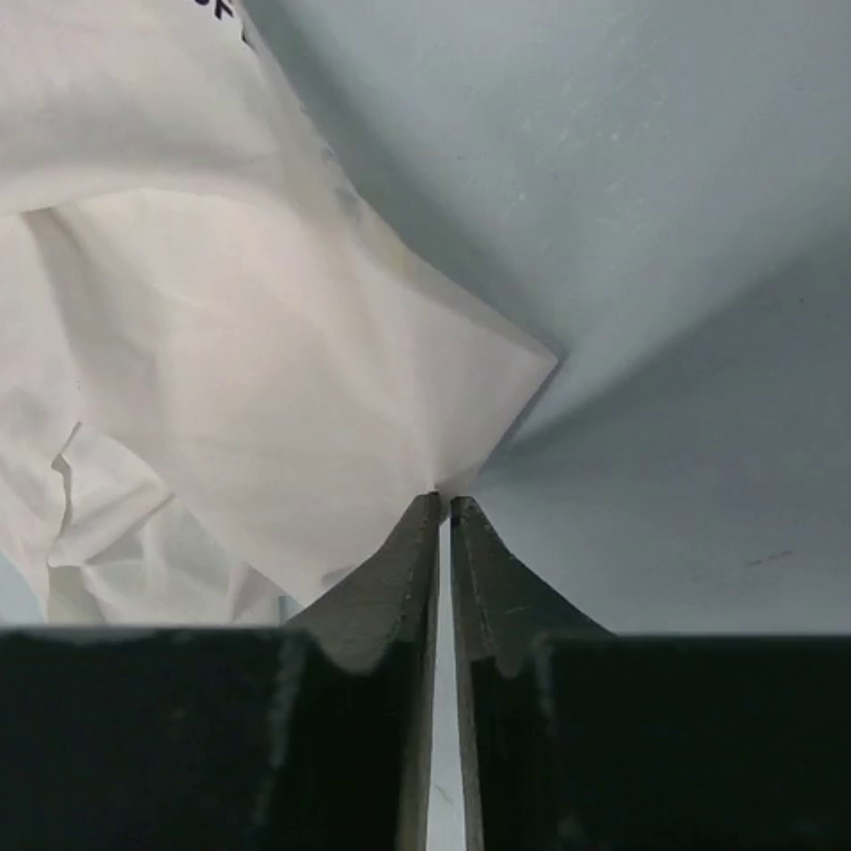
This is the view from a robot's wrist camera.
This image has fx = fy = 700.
tool tip to the cloth at (167,359), distance please
Answer in centimetres. Digits only.

8.6

